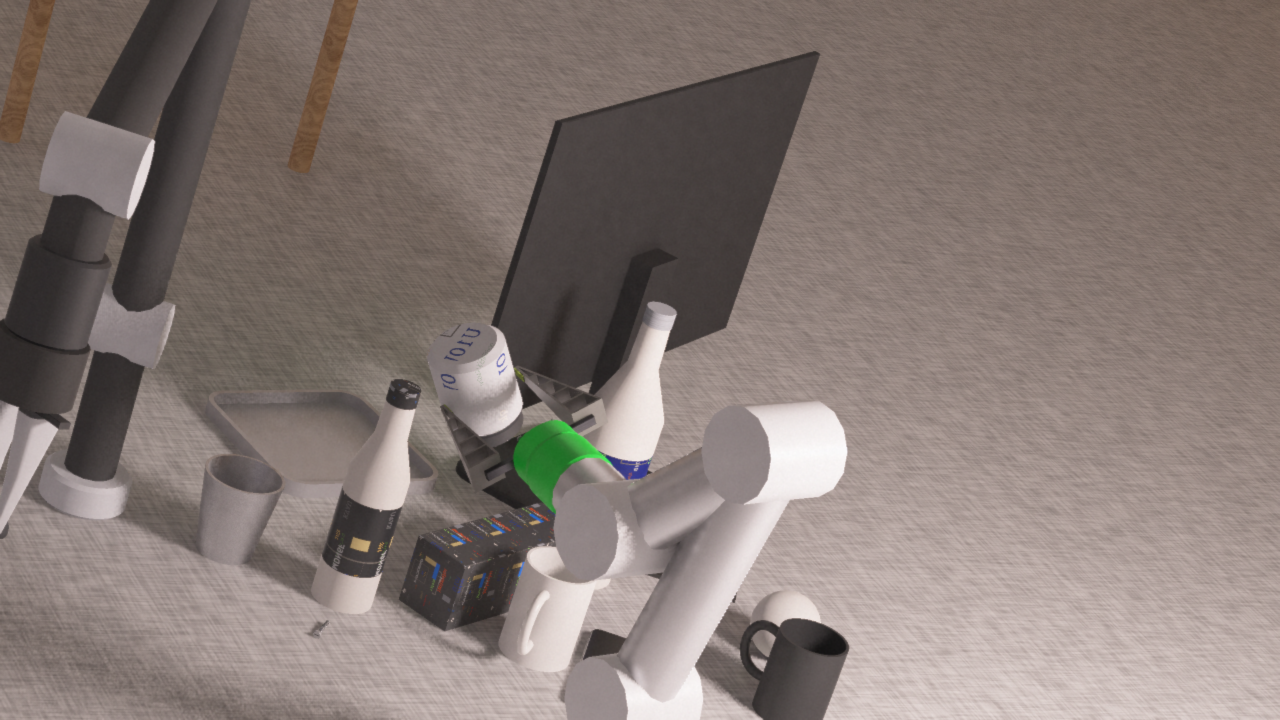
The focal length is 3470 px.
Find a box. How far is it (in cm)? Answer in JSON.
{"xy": [474, 566], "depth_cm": 331.2}
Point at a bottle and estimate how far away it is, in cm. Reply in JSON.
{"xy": [368, 508], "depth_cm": 325.7}
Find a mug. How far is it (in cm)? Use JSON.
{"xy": [545, 613], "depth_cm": 328.9}
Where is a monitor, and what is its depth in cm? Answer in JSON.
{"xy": [642, 227], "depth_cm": 357.1}
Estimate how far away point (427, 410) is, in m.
3.774
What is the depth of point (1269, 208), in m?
5.404
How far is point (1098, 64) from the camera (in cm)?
585.7
